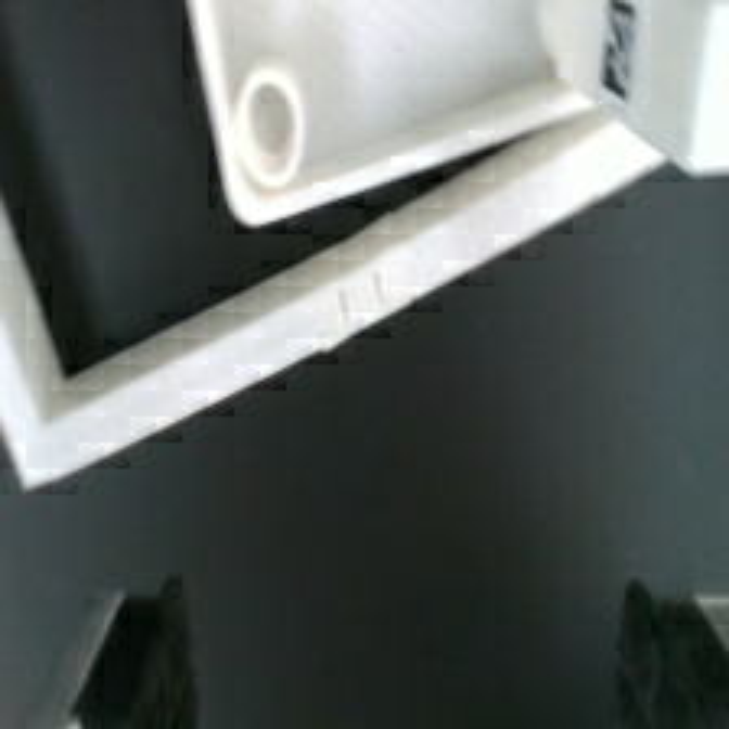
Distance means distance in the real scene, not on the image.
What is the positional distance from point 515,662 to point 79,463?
1.053 ft

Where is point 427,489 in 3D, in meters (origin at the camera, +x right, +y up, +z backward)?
(0.041, -0.051, -0.358)

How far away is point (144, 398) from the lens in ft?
0.93

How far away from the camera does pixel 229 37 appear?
263 mm

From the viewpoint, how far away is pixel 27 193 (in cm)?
27.5

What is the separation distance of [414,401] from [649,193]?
0.532 ft

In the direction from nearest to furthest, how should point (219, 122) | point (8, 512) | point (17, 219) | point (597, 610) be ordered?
point (219, 122)
point (17, 219)
point (8, 512)
point (597, 610)

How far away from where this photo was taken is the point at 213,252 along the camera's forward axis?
0.974ft

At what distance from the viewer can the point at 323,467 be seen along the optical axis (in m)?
0.34

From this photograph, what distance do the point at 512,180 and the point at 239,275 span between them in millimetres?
158

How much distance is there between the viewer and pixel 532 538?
0.38 m

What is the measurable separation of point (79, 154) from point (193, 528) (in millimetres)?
147

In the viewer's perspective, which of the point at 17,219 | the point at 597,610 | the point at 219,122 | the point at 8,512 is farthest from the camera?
the point at 597,610

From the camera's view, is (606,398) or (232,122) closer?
(232,122)

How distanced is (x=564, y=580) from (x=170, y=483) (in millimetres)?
289

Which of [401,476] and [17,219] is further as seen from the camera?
[401,476]

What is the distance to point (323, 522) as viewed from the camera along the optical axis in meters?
0.35

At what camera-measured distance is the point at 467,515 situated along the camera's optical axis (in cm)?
36.8

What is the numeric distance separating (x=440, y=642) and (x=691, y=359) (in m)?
0.21

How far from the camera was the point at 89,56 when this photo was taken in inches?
10.34

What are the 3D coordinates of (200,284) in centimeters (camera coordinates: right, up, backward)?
(-9.9, 2.4, -30.1)

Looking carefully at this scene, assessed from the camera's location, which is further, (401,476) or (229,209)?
(401,476)

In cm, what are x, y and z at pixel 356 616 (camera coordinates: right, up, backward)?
(-1.0, -10.7, -37.9)
